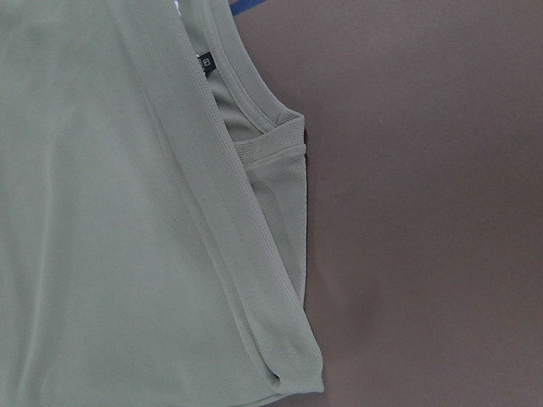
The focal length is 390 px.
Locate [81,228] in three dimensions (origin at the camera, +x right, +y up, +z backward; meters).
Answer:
(-0.163, -0.023, -0.336)

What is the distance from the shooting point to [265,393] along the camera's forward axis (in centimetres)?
28.8

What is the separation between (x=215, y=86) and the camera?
0.997ft

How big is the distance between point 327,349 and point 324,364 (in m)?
0.011

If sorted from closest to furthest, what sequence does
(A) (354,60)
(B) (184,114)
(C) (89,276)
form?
(A) (354,60) < (B) (184,114) < (C) (89,276)

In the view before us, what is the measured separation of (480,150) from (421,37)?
8.6 cm

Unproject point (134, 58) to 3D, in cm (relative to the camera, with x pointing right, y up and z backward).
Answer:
(-11.2, 11.7, -31.9)

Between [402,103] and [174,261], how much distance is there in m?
0.207

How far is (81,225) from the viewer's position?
0.336 meters

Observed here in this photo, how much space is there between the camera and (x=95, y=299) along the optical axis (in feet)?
1.086

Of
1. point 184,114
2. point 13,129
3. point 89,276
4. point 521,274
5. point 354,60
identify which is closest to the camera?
point 521,274

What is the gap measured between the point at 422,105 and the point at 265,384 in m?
0.227

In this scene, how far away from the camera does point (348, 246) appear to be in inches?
10.84

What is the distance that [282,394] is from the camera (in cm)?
28.4

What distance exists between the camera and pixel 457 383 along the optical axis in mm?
254

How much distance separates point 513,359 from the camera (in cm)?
24.6

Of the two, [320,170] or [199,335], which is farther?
[199,335]

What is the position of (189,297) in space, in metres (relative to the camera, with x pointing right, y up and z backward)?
(-0.065, -0.074, -0.307)

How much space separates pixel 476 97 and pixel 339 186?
10.4cm

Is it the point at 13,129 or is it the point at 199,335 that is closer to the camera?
the point at 199,335

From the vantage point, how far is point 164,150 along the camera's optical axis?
1.030 ft

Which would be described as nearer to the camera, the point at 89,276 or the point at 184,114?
the point at 184,114

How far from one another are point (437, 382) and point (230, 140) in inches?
8.64
